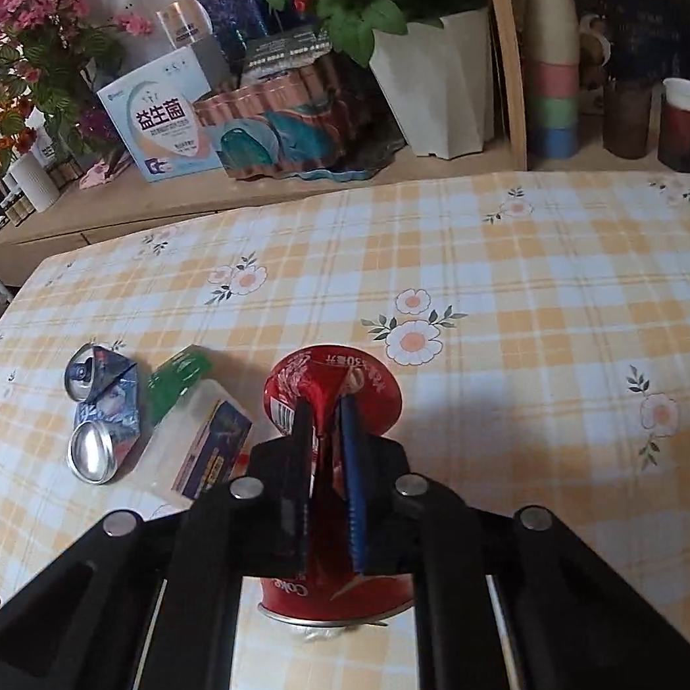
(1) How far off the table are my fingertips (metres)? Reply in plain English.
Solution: The tips are 0.108 m up.
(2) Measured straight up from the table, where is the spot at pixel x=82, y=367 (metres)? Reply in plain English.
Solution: Its height is 0.036 m.
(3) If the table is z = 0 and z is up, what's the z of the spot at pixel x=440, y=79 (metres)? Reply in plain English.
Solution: Its height is 0.088 m.
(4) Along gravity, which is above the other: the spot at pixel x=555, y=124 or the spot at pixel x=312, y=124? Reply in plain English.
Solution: It's the spot at pixel x=312, y=124.
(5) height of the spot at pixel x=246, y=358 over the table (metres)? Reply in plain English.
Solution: Its height is 0.000 m.
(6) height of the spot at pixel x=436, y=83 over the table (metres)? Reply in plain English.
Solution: It's 0.084 m up.
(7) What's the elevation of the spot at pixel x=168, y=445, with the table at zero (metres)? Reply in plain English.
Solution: Its height is 0.058 m.
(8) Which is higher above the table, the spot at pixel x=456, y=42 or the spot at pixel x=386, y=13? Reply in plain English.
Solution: The spot at pixel x=386, y=13 is higher.
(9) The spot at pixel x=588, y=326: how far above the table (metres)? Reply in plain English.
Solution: Its height is 0.000 m.
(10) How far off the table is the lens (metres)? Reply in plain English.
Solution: The camera is at 0.221 m.
